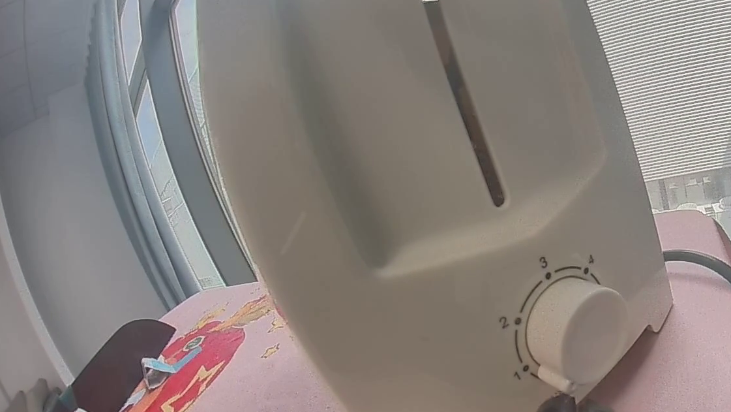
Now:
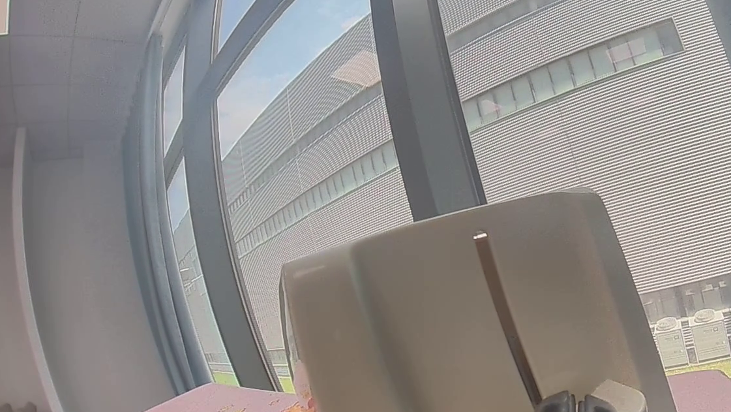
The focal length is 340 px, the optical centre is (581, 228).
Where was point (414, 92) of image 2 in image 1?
out of view
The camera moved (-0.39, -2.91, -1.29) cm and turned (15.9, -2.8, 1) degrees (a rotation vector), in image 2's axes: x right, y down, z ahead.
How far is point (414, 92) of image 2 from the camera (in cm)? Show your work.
Match in image 1: out of view, so can't triangulate
Depth by eye ≈ 54.5 cm
